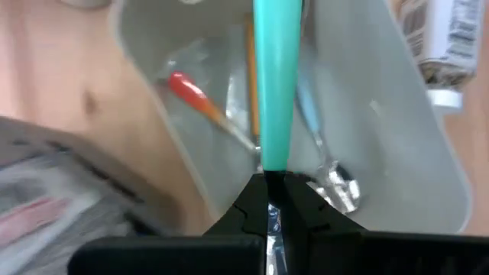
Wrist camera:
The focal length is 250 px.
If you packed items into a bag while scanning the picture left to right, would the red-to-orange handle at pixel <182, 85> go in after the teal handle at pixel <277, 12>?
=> no
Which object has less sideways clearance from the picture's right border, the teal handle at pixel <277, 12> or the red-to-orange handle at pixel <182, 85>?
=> the teal handle
